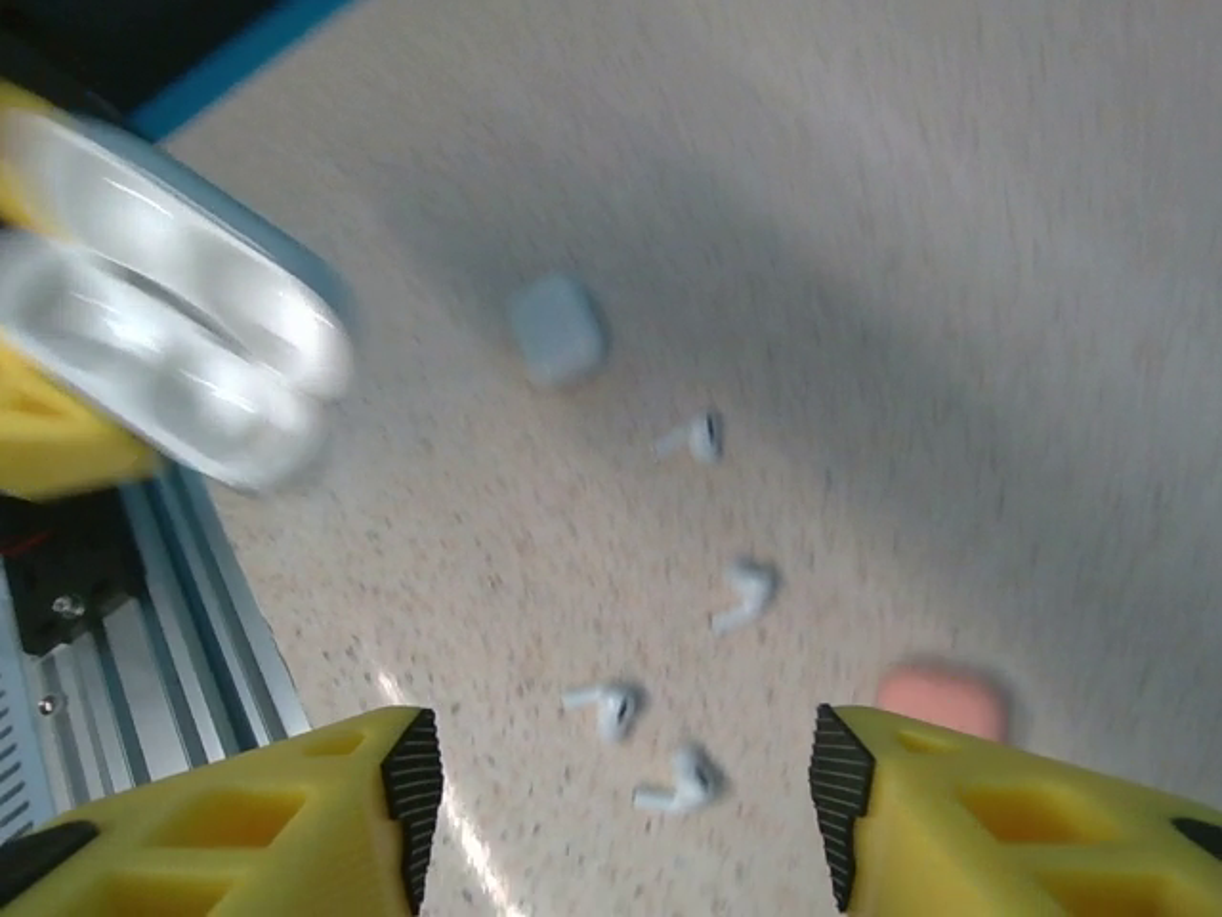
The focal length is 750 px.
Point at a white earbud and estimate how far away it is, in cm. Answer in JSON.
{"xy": [697, 778], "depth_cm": 28.6}
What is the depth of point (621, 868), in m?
0.29
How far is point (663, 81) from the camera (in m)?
0.45
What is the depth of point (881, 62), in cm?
41.0
